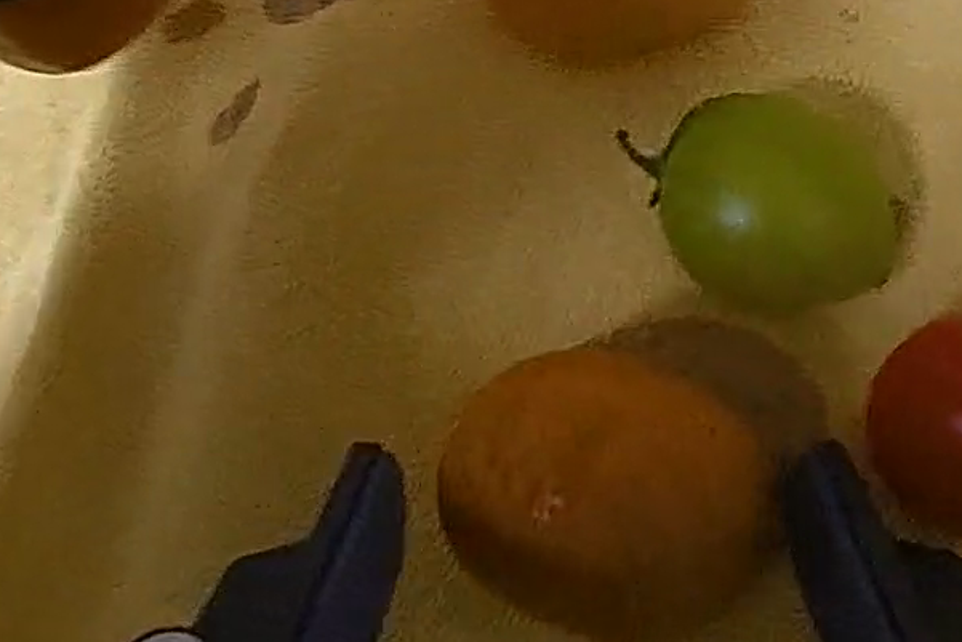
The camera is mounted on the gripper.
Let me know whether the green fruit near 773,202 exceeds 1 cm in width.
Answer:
yes
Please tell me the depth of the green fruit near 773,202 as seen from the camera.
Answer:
It's about 11.9 cm away.
